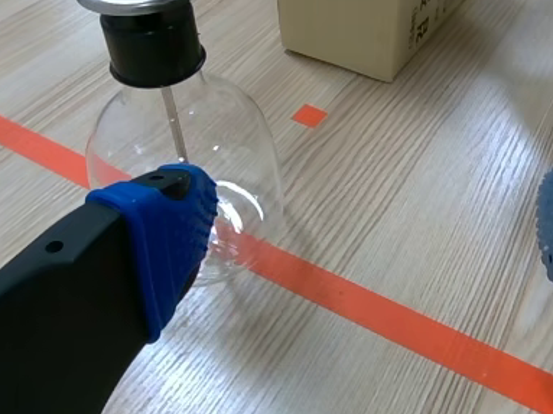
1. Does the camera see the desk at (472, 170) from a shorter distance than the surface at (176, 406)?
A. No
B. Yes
A
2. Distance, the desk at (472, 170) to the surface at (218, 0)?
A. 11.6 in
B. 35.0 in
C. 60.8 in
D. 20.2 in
A
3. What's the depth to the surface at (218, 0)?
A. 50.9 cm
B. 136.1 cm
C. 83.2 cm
A
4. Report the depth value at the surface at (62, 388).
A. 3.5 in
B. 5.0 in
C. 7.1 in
A
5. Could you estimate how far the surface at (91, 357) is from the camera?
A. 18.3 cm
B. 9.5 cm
B
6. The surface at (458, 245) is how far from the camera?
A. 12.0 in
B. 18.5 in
A
